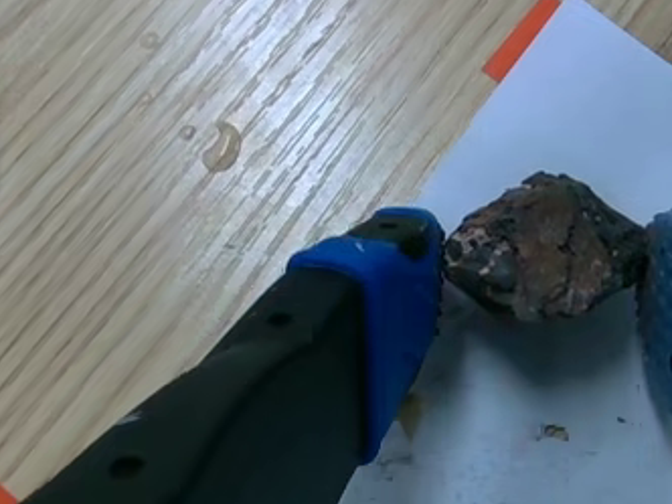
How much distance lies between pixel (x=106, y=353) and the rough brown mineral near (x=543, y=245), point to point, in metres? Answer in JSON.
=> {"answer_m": 0.07}
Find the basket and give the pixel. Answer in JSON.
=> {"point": null}
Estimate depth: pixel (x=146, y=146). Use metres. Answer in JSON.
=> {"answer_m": 0.14}
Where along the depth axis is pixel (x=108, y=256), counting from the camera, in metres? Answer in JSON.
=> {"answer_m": 0.13}
